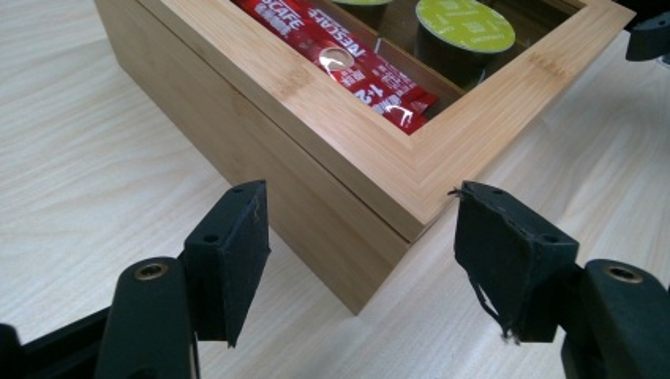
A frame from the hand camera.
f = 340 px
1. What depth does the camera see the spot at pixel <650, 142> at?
28.1 cm.
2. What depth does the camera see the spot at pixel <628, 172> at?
25.5 cm.
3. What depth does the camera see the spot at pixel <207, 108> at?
16.0 cm.
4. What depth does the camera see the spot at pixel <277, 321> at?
15.6 cm.
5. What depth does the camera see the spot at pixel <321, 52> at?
14.9 cm.
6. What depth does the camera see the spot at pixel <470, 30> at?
17.1 cm.
